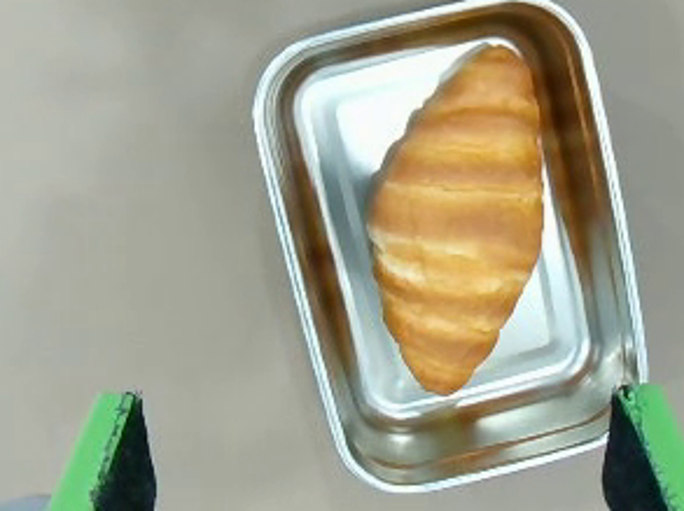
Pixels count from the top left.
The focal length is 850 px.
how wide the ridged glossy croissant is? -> approximately 6.8 centimeters
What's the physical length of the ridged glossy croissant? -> approximately 13.1 centimeters
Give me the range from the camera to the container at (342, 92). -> approximately 35.5 centimeters
